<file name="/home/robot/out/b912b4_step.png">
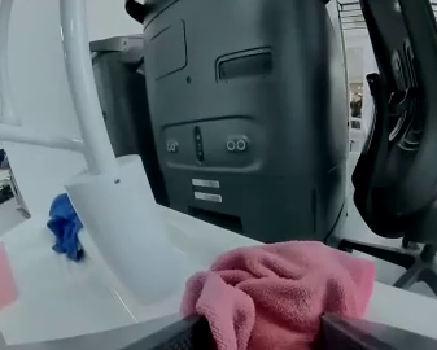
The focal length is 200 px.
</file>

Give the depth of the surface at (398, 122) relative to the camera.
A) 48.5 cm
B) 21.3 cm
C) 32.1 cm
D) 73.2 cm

C

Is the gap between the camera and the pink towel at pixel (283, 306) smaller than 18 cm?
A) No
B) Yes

B

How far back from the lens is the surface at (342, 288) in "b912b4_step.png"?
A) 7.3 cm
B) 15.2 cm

A

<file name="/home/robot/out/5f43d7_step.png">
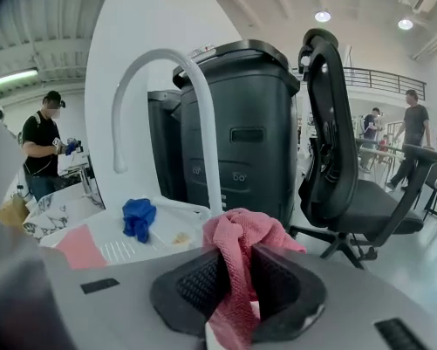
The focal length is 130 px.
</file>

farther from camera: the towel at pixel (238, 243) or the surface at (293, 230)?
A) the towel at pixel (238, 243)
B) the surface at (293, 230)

B

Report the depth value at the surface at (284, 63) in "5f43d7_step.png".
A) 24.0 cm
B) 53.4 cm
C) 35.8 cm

C

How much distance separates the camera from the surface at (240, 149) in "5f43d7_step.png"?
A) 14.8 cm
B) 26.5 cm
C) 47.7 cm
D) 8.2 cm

C

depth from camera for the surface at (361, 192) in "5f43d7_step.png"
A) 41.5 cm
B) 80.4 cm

A

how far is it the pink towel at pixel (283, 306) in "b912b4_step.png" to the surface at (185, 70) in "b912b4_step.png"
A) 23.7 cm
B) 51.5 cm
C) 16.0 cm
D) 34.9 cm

B

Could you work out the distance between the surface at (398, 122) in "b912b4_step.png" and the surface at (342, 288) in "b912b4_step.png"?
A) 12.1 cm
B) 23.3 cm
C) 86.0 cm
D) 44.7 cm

D

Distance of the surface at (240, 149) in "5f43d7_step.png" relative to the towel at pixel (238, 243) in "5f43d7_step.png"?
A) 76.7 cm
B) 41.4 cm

B

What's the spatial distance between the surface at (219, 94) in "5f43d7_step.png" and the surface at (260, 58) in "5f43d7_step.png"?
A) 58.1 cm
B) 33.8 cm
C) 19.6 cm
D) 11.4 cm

C

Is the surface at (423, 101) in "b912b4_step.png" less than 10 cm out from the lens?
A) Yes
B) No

B

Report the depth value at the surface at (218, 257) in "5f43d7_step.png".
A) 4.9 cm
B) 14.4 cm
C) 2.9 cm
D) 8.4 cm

D

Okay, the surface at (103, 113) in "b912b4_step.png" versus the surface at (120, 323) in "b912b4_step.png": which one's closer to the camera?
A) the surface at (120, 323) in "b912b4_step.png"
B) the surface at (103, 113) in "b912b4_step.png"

A

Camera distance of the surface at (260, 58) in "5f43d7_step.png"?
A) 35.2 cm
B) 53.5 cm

A

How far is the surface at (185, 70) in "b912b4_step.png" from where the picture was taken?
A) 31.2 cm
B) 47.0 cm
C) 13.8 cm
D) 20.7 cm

B

